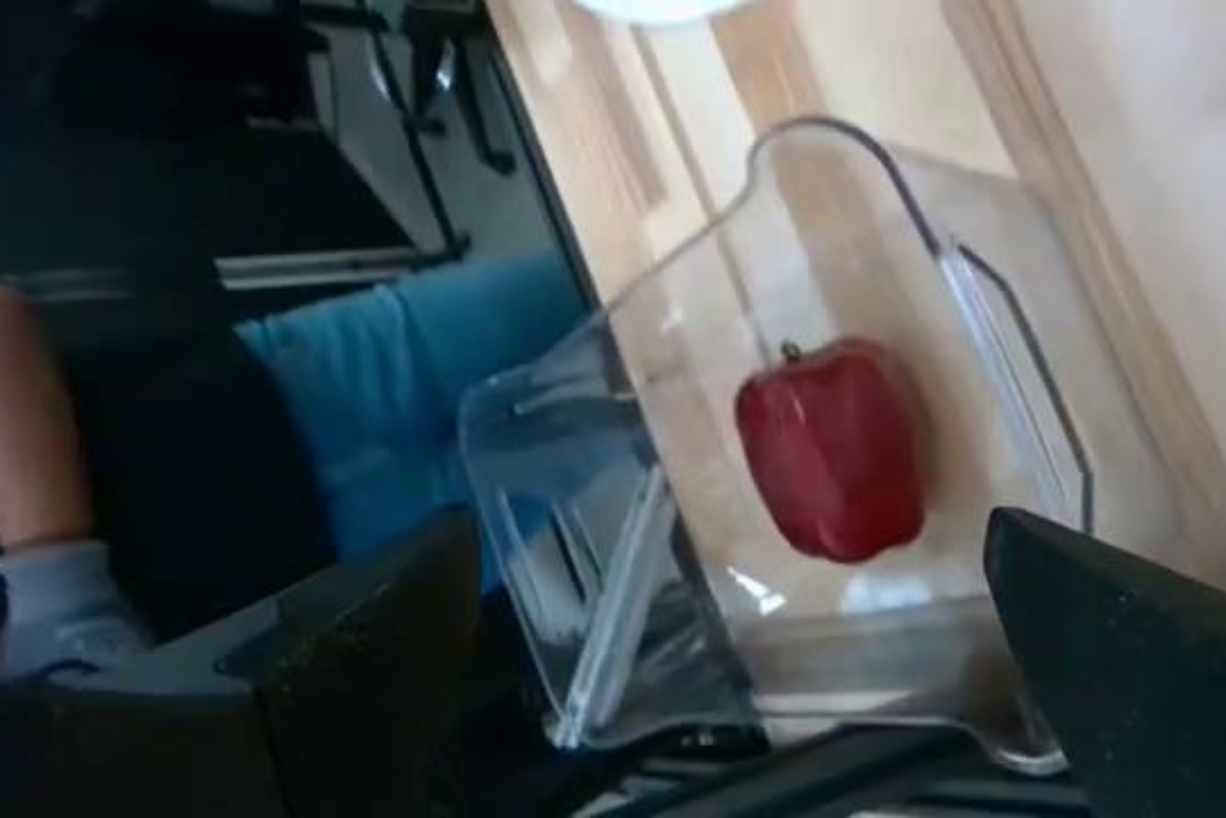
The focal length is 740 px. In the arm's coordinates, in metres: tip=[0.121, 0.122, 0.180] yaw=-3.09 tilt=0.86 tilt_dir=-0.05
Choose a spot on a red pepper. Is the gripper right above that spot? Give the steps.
Red pepper: at (834, 446)
Going straight down, the gripper lands at: (1159, 367)
Error right in the picture ≈ -0.077 m
Error up in the picture ≈ -0.033 m
Picture right, in the arm's axes = (cos(yaw), sin(yaw)) = (cos(-3.09), sin(-3.09)) = (-0.999, -0.052)
Picture up, in the arm's axes = (-sin(yaw), cos(yaw)) = (0.052, -0.999)
Move = error right · picture right + error up · picture up = -0.077 · (-0.999, -0.052) + (-0.033) · (0.052, -0.999) = (0.075, 0.037) m
Goal = tip + move = (0.121, 0.122) + (0.075, 0.037) = (0.196, 0.159) m
Distance to move = √(0.075² + 0.037²) = 0.084 m
Lined up (within 0.02 m)? 0.084 ≥ 0.02, so no
